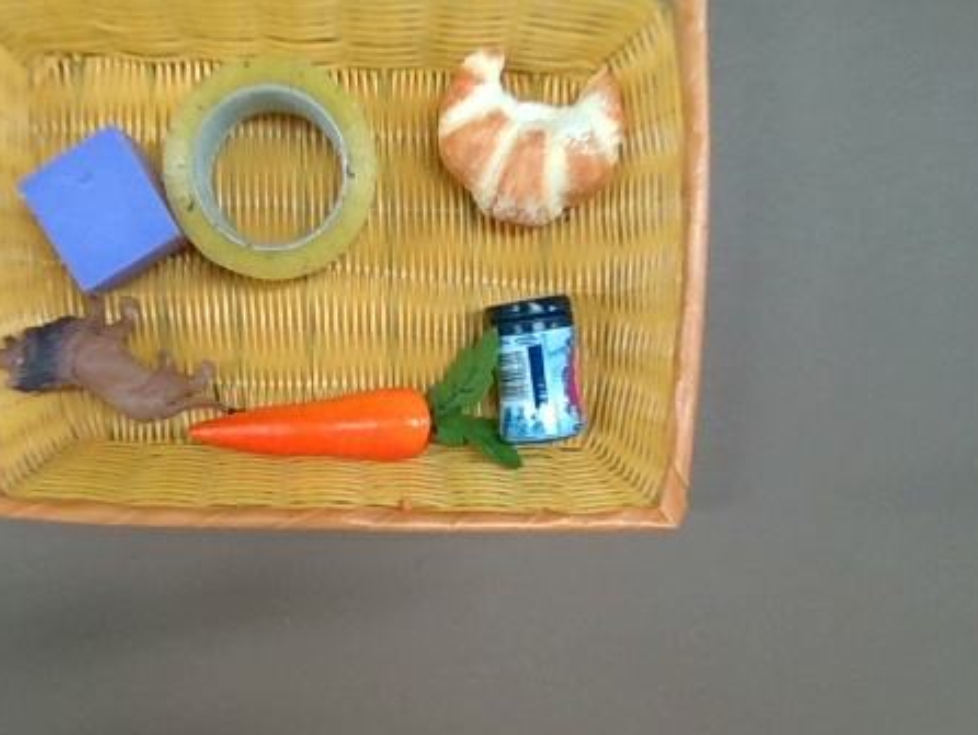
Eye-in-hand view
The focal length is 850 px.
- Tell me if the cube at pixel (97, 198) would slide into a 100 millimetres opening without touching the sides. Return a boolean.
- true
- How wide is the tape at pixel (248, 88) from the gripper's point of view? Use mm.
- 110 millimetres
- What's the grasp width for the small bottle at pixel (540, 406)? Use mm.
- 41 millimetres
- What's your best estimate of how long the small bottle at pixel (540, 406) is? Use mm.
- 78 millimetres
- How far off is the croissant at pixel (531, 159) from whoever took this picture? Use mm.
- 440 millimetres
